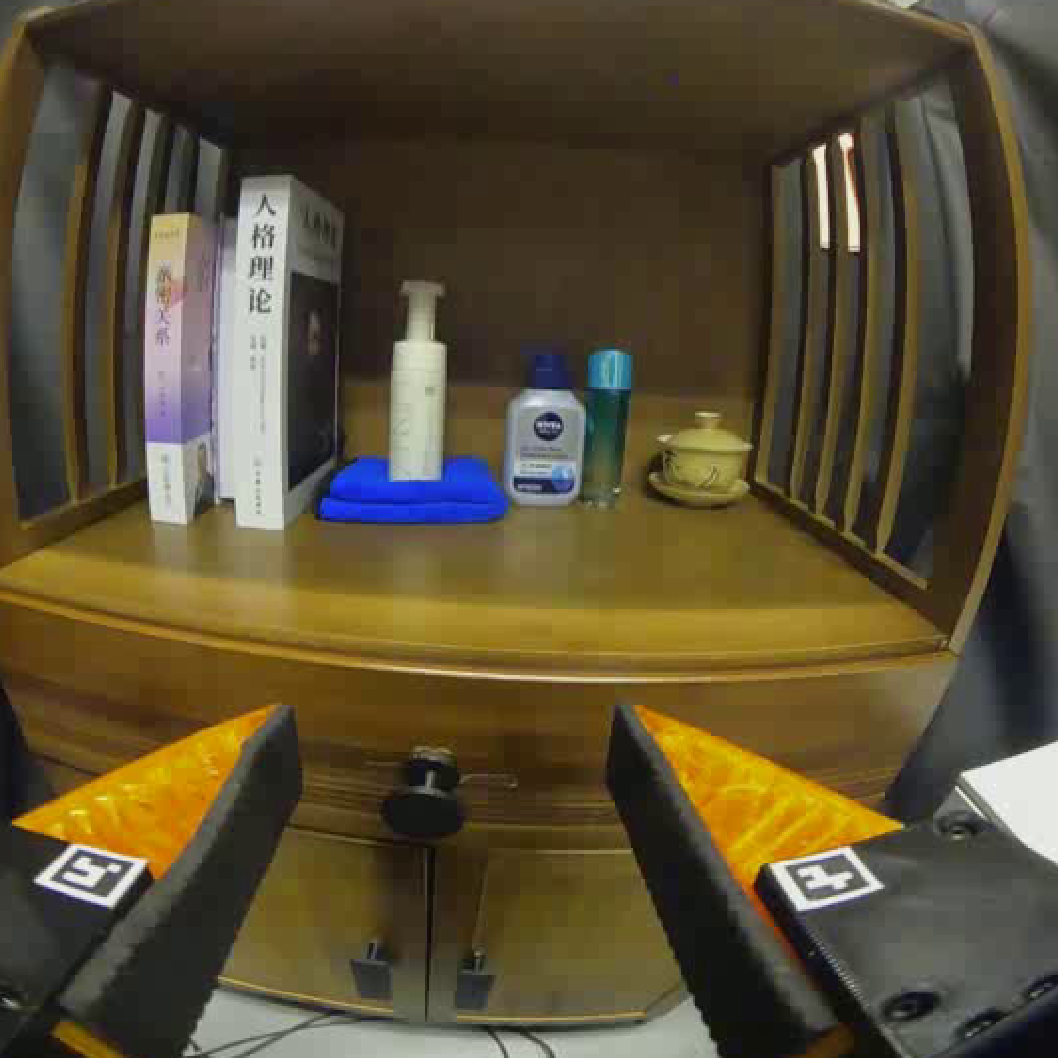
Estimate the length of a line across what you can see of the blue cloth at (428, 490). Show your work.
Real span ≈ 12.2 cm
Edge pixels: (326, 490), (501, 490)
Span in the image = 501 − 326 = 175 px
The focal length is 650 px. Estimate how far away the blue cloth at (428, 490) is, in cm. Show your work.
Distance = focal length × real span / span in the image = 650 × 12.2 / 175 = 45.3 cm
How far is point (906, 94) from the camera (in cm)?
29.3
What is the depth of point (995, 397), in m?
0.235
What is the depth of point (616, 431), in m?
0.497
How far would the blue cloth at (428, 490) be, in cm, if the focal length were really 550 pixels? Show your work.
Distance = focal length × real span / span in the image = 550 × 12.2 / 175 = 38.3 cm
